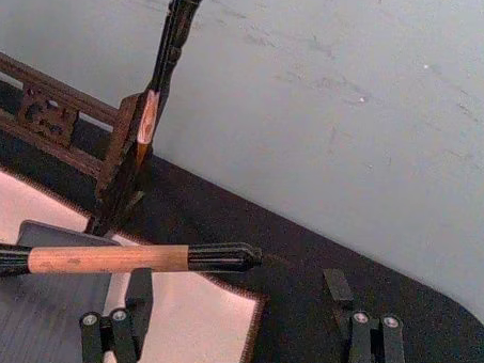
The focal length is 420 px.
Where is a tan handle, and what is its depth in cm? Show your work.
Location: (64, 259)
Edges: (28, 260), (187, 258)
Apparent size = sqrt((187 - 28)^2 + (260 - 258)^2) = 159 px
True size ≈ 8.2 cm
Depth = focal length * true size / apparent size = 420 * 8.2 / 159 = 21.7 cm
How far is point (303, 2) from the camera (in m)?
0.396
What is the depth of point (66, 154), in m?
0.324
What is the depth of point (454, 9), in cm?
36.4
